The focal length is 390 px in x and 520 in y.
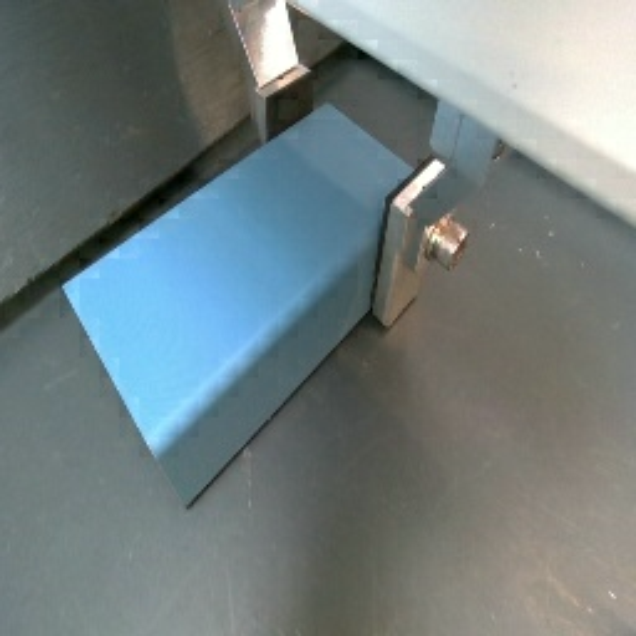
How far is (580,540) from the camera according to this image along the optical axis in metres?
0.105

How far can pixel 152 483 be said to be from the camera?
111mm

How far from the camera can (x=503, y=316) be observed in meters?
0.140

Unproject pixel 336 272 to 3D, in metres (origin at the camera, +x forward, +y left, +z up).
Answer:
(0.117, -0.008, 0.011)

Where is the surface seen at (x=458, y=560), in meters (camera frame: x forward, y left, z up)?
(0.103, -0.039, -0.048)

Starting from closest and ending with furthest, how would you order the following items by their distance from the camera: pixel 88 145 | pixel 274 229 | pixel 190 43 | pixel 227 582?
1. pixel 227 582
2. pixel 274 229
3. pixel 88 145
4. pixel 190 43

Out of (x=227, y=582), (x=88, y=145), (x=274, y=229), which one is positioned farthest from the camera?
(x=88, y=145)

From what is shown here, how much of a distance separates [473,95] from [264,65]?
0.095 metres

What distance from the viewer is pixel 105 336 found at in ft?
0.335

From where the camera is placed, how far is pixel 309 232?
122mm

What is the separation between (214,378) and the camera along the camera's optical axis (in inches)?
3.88

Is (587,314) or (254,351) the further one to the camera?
(587,314)

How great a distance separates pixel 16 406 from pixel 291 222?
98 mm

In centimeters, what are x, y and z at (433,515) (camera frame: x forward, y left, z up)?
(10.8, -3.4, -4.1)

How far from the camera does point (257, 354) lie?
104mm

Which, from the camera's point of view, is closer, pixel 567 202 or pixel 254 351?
pixel 254 351

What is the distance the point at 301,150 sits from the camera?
14.0 cm

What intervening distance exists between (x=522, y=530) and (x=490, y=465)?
1.5cm

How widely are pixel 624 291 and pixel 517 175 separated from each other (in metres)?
0.058

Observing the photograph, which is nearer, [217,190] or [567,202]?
[217,190]

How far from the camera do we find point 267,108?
14.1 cm

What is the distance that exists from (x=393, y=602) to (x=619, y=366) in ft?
0.326
